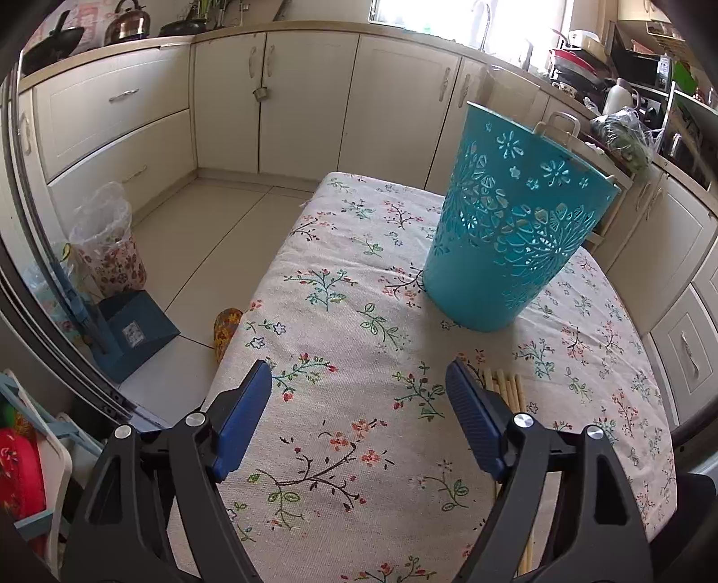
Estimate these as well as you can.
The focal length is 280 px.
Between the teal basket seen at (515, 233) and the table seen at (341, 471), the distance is 17.1 cm.
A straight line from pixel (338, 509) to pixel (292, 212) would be 109.5 cm long.
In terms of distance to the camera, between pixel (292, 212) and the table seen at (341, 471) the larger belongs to pixel (292, 212).
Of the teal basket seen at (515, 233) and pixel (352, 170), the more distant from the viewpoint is pixel (352, 170).
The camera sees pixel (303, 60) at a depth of 75.6 cm.
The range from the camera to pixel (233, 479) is 10.9 cm.
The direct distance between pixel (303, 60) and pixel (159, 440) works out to 116.2 cm.
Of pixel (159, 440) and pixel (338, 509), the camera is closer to pixel (159, 440).
